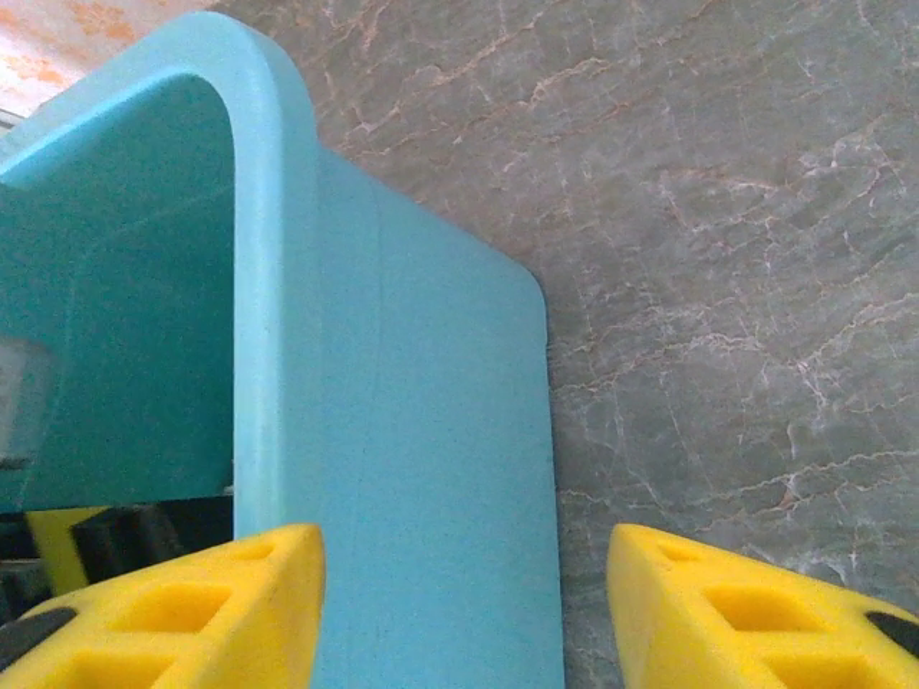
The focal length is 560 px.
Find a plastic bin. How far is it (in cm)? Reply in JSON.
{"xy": [279, 276], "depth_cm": 11.2}
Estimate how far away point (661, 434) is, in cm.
24.2
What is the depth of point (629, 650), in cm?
8.3
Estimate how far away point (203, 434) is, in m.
0.329
